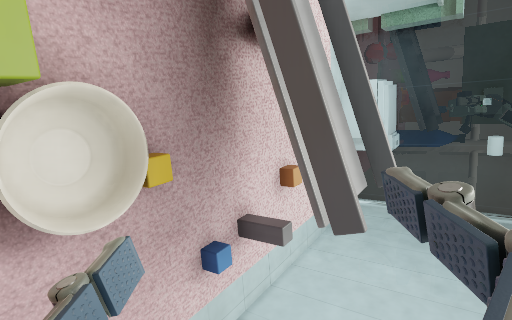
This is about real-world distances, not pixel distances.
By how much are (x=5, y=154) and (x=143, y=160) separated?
0.085 m

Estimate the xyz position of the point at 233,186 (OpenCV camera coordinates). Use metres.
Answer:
(-0.029, 0.034, 0.402)

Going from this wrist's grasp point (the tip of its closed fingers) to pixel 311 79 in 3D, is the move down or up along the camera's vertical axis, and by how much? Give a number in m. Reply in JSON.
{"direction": "up", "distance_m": 0.098}

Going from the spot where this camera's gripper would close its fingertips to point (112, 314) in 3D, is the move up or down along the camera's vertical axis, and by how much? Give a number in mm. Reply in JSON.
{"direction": "down", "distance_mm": 37}

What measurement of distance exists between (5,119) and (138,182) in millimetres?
94

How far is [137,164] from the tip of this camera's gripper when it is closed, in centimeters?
12.6

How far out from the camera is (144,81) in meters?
0.285

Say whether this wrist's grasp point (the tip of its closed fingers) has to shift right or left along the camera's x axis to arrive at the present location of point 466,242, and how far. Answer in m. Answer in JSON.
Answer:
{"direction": "right", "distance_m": 0.067}

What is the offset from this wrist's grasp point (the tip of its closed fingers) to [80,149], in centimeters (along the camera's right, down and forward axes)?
(-13.3, -4.2, 6.5)

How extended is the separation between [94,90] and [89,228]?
0.093 m

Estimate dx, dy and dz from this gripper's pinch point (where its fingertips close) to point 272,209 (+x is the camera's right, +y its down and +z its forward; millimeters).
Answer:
(25, 43, 317)

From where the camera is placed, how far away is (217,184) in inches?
14.78

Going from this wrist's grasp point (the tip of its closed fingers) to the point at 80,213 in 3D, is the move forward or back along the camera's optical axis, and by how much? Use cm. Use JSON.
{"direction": "forward", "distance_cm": 5.4}

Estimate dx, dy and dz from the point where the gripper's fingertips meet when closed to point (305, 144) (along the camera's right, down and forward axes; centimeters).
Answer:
(4.0, -4.7, 8.9)

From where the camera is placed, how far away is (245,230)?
40.4cm

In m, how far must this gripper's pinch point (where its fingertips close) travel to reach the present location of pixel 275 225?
0.217

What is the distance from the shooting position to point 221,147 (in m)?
0.379

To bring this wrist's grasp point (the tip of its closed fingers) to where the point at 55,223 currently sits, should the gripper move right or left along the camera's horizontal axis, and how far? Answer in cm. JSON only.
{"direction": "left", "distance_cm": 12.9}

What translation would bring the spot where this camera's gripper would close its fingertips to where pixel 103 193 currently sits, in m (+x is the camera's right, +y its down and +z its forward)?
(-0.119, -0.009, 0.072)

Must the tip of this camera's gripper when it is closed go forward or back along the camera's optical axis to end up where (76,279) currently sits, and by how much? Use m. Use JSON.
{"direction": "back", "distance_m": 0.033}
